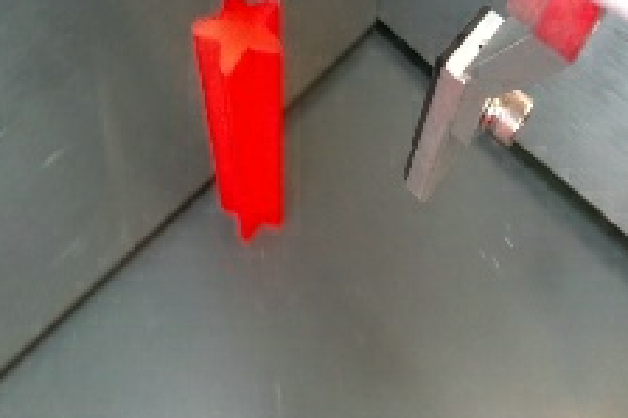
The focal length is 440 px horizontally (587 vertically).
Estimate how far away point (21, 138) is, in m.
0.197
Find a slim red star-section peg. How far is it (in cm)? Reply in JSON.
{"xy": [239, 49], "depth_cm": 16.2}
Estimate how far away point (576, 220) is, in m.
0.249
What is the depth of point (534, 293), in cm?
22.9
